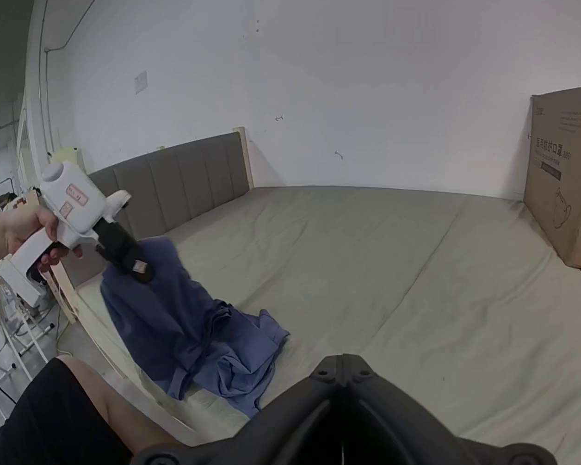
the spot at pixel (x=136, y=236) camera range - 39.8 inches.
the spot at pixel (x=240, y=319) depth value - 17.8 inches.
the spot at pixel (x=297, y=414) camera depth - 2.6 inches.
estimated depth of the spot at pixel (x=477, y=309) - 15.9 inches.
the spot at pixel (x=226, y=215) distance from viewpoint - 46.4 inches.
